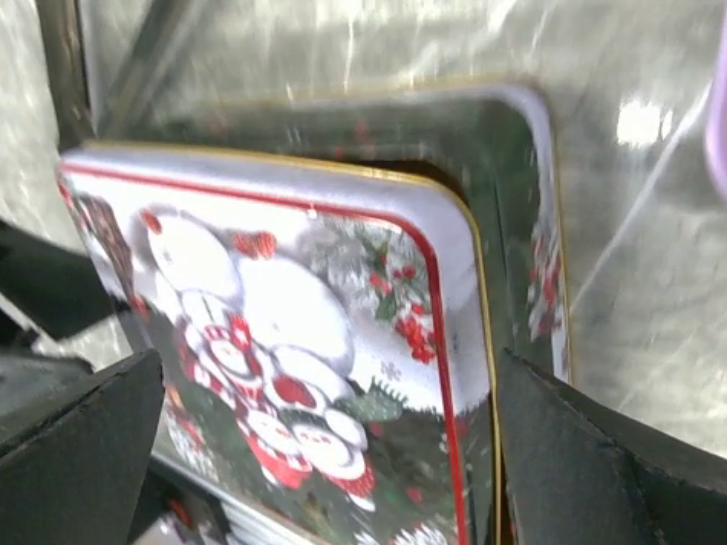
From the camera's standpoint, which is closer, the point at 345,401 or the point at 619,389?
the point at 345,401

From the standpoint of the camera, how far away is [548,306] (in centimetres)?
19.3

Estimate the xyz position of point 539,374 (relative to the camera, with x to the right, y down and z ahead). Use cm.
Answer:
(3.6, 2.1, 12.3)

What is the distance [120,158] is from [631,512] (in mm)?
183

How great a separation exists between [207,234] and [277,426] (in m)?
0.08

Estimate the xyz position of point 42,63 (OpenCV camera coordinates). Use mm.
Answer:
(-175, -113, 323)

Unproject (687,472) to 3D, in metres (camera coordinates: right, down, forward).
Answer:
(0.041, 0.025, 0.076)

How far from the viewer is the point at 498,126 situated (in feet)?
0.53

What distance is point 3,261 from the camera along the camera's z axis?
0.28m

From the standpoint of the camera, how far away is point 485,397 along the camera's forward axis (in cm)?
16.4

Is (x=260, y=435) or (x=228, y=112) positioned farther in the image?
(x=228, y=112)

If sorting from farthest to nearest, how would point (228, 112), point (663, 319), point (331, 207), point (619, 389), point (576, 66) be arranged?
point (228, 112), point (619, 389), point (663, 319), point (576, 66), point (331, 207)

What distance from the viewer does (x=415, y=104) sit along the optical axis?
0.614 ft

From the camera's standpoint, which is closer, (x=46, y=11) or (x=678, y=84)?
(x=678, y=84)

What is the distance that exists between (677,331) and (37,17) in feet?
1.06

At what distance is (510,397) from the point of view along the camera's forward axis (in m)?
0.13

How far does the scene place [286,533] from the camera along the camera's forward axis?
467 mm

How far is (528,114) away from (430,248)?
6.0 cm

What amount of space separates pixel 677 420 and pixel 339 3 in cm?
18.1

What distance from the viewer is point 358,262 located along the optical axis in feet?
0.49

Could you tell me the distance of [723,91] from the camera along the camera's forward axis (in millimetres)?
140

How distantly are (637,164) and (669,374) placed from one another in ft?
0.24

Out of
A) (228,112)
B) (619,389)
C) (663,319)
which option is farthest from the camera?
(228,112)
